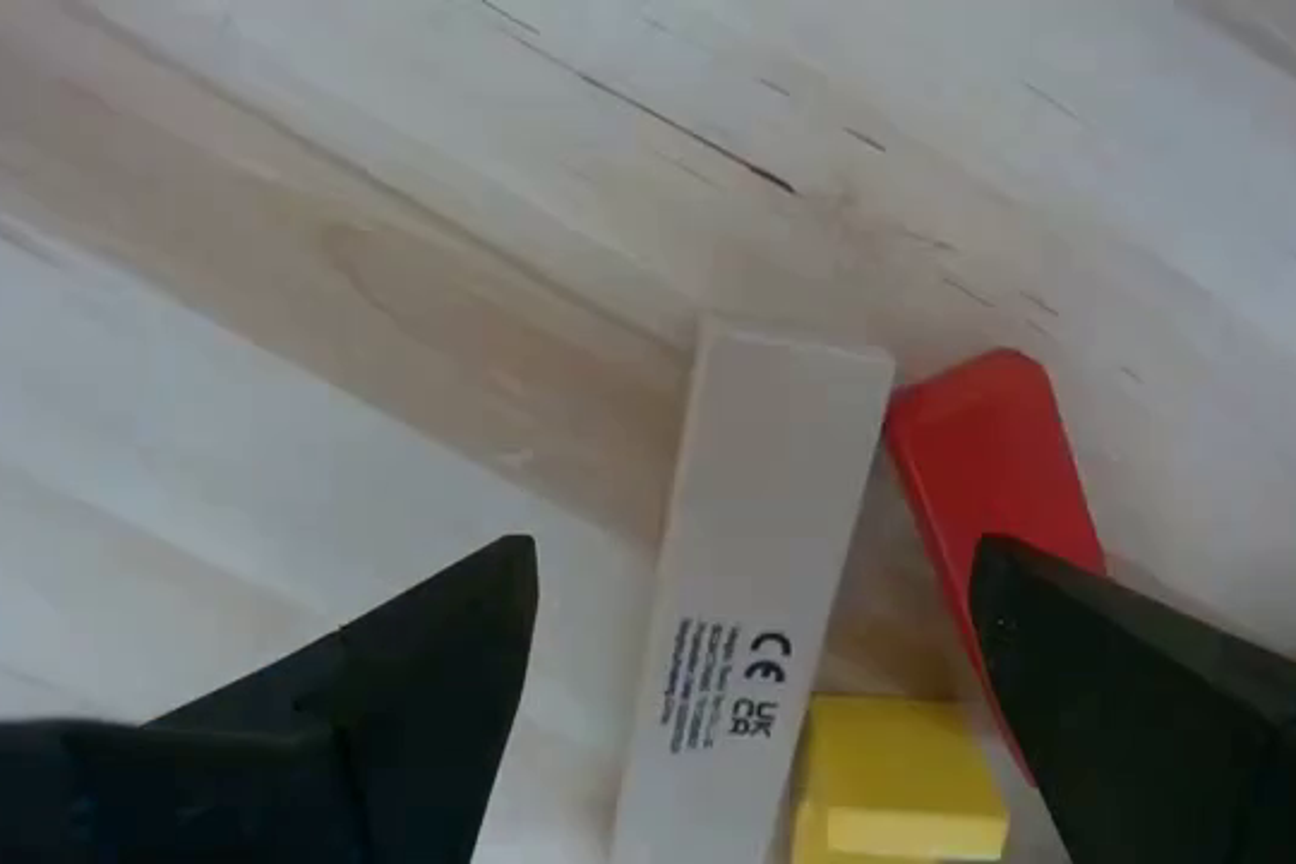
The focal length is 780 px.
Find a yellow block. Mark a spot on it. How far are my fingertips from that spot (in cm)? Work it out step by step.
Where the fingertips would meet: at (757, 573), depth ≈ 10.9 cm
Yellow block: at (901, 781), depth ≈ 13.6 cm
Forward = object depth − fingertip depth = 13.6 − 10.9 = 2.7 cm
Right of the fingertips ≈ 2.8 cm
Down from the fingertips ≈ 4.1 cm
Total distance = √(forward² + right² + down²) = √(2.7² + 2.8² + 4.1²) = 5.7 cm
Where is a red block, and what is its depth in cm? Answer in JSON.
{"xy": [994, 454], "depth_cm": 12.0}
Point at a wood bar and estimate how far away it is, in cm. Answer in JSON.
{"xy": [752, 589], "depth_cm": 12.9}
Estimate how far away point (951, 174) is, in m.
0.120
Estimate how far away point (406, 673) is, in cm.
6.8
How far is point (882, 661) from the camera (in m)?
0.148
